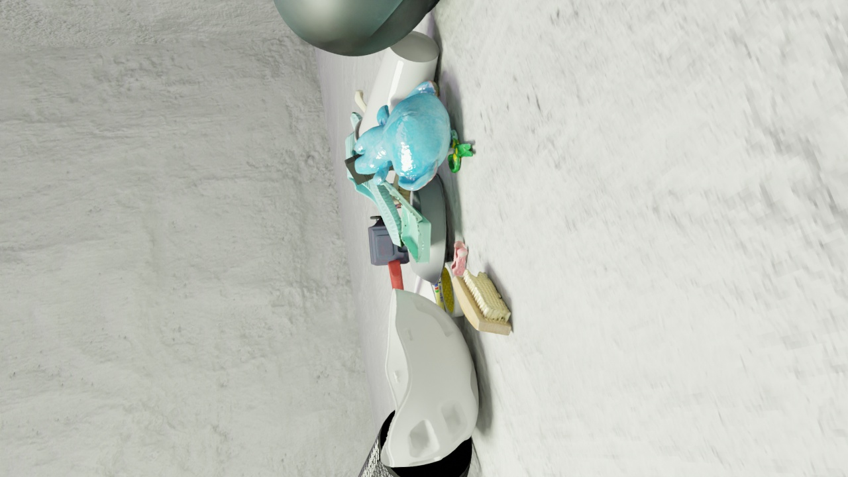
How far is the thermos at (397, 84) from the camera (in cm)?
102.2
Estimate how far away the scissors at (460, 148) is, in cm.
89.1
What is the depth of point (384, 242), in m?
1.247
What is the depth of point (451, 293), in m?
1.009
